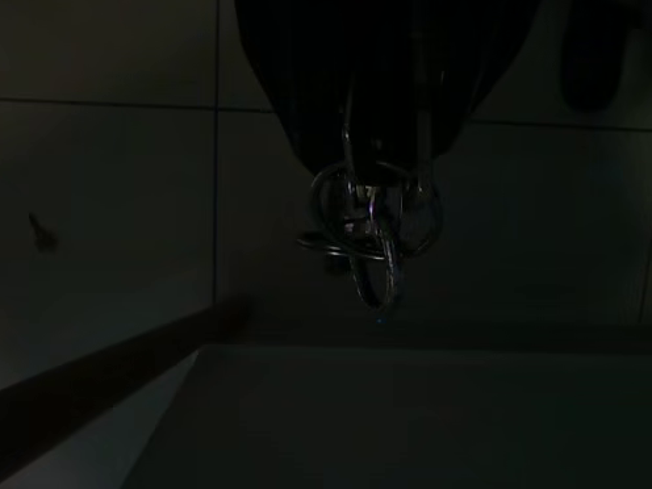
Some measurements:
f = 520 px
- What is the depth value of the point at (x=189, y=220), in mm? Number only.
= 693
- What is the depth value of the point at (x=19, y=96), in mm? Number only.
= 670
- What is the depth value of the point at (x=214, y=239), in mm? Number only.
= 699
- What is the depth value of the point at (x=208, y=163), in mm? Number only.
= 678
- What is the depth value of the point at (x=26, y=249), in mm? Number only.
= 706
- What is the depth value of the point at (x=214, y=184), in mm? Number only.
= 684
